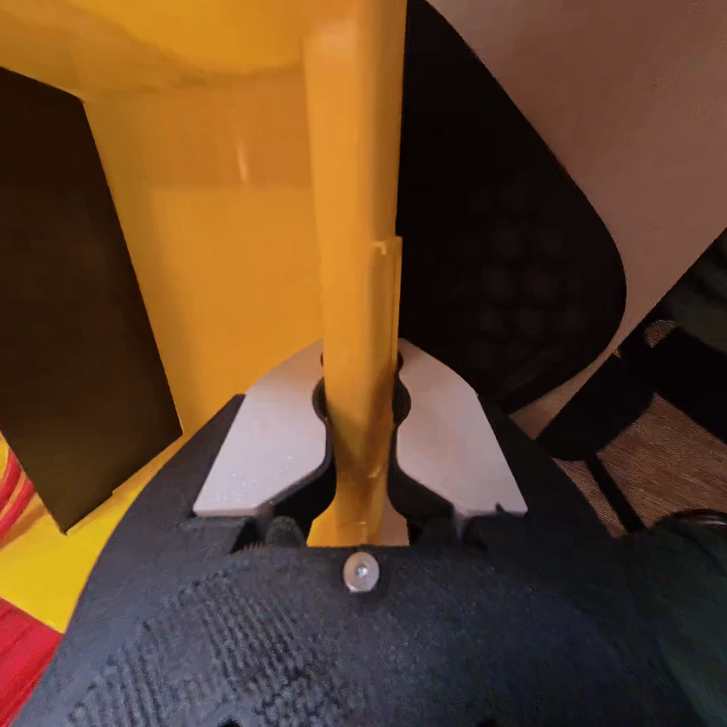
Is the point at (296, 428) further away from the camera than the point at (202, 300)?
No.
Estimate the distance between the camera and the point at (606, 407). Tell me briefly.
22.6 cm or so.
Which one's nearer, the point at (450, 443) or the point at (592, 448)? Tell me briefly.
Looks like the point at (450, 443).
